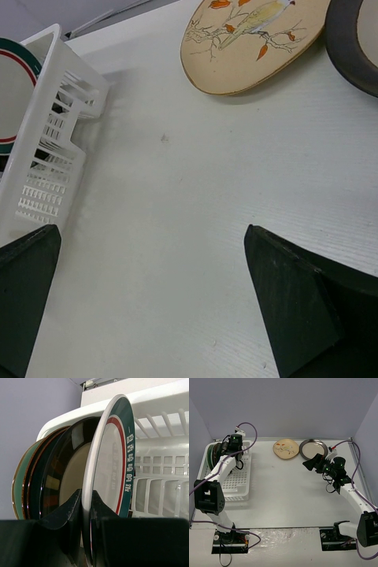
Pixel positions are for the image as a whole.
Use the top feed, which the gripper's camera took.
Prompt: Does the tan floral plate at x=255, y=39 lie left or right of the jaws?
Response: right

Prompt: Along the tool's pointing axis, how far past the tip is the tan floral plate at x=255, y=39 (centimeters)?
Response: 31.2cm

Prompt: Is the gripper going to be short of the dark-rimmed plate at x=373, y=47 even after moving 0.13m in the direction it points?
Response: yes

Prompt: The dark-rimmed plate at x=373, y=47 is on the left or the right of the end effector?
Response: right

